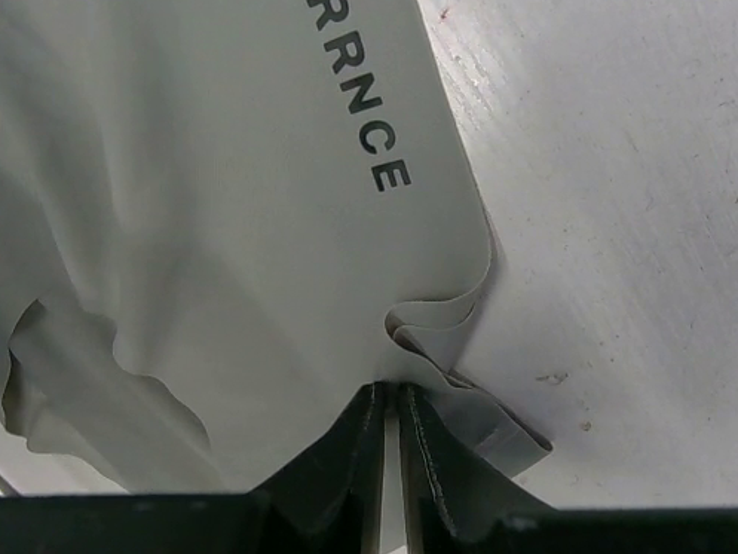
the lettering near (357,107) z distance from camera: 117 millimeters
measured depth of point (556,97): 102 millimeters
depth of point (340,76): 115 millimeters
